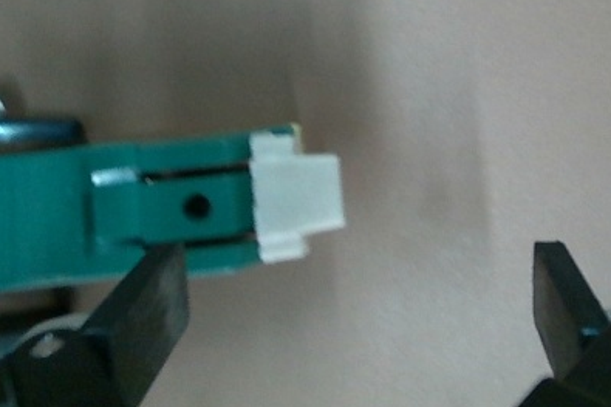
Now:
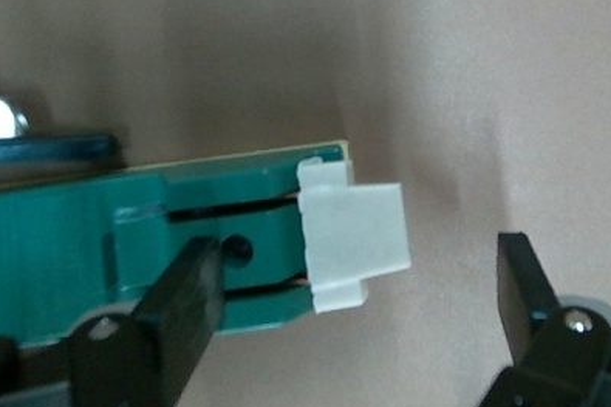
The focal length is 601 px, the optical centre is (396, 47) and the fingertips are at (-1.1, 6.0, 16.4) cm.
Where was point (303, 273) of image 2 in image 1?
[252, 228]
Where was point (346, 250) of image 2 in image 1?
[289, 209]
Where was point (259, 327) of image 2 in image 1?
[214, 273]
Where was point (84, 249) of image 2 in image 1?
[65, 207]
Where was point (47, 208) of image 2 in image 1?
[32, 173]
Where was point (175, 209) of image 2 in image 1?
[146, 172]
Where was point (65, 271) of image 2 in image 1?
[48, 224]
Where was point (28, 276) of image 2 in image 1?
[16, 228]
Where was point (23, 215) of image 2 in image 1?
[11, 179]
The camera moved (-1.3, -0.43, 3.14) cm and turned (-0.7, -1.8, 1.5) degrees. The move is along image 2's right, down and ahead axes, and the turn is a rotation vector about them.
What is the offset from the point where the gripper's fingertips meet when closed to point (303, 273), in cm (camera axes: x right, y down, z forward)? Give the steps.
Match in image 1: (252, 228)
Lens distortion: small
With the camera's turn undone = (252, 228) rotated by (0.7, 1.8, -1.5) degrees = (277, 222)
Parallax in y = 222 - 273 = -51 px
Pixels from centre = 222 - 47 = 175 px
Depth = (focal length * move down - pixels from centre * move ahead) / parallax = (601 * (-0.43) - 175 * 3.14) / (-51) = (-258.43 - 549.5) / (-51) = -807.93 / (-51) = 15.8 cm
Right of the camera = (x - centre x) * depth / focal length = (303 - 396) * 15.8 / 601 = -2.4 cm
Down from the camera = (y - centre y) * depth / focal length = (273 - 47) * 15.8 / 601 = 5.9 cm
From the fingertips = (right, down, depth) - fingertips = (-2.4, 5.9, 15.8) - (-1.1, 6.0, 16.4) = (-1.3, -0.1, -0.6) cm
Between the fingers? yes
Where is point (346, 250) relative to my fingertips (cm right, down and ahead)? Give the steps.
Match in image 1: (289, 209)
Lens distortion: small
With the camera's turn undone = (289, 209) rotated by (0.7, 1.8, -1.5) degrees = (313, 203)
Parallax in y = 203 - 250 = -47 px
Pixels from centre = 203 - 47 = 156 px
Depth = (focal length * move down - pixels from centre * move ahead) / parallax = (601 * (-0.43) - 156 * 3.14) / (-47) = (-258.43 - 489.84) / (-47) = -748.27 / (-47) = 15.9 cm
Right of the camera = (x - centre x) * depth / focal length = (346 - 396) * 15.9 / 601 = -1.3 cm
Down from the camera = (y - centre y) * depth / focal length = (250 - 47) * 15.9 / 601 = 5.4 cm
From the fingertips = (right, down, depth) - fingertips = (-1.3, 5.4, 15.9) - (-1.1, 6.0, 16.4) = (-0.2, -0.6, -0.5) cm
Between the fingers? yes
